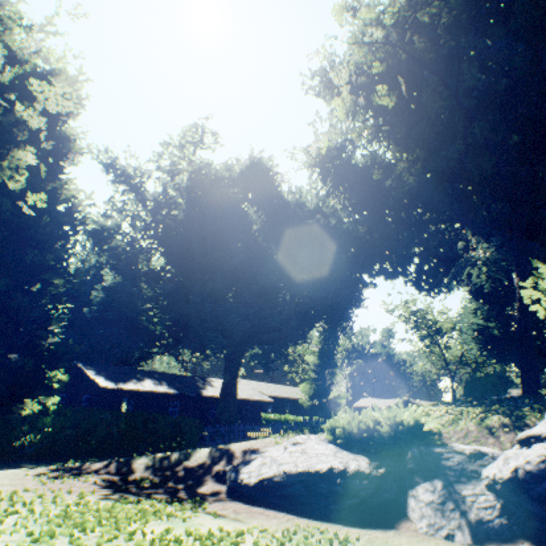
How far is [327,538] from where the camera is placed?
20.9ft

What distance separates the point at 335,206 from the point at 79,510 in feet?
104

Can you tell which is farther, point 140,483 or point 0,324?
point 0,324

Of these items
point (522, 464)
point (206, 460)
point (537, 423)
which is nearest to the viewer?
point (522, 464)

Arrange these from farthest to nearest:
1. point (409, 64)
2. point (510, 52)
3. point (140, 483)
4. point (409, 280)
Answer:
point (409, 280)
point (409, 64)
point (510, 52)
point (140, 483)

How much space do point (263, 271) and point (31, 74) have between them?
21841mm

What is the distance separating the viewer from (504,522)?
645 cm

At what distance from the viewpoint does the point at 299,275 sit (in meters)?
37.8

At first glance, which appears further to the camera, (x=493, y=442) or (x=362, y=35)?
(x=362, y=35)

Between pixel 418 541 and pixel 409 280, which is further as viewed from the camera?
pixel 409 280

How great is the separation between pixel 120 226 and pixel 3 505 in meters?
35.0

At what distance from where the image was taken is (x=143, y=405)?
4218 cm

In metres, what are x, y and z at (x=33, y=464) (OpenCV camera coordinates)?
(-9.40, 7.75, 17.74)

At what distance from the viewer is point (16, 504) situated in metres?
7.97

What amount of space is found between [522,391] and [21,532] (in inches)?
725

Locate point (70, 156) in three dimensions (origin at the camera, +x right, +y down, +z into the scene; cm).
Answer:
(-1272, -727, 3042)

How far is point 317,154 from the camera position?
1307 inches

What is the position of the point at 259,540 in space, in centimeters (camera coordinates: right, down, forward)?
(-19, 410, 620)

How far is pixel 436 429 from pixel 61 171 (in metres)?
27.4

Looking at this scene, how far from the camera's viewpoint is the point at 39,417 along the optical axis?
63.5 ft

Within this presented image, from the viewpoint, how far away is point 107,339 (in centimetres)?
6699

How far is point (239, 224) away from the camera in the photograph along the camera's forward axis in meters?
35.8

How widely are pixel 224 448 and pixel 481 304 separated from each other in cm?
3437
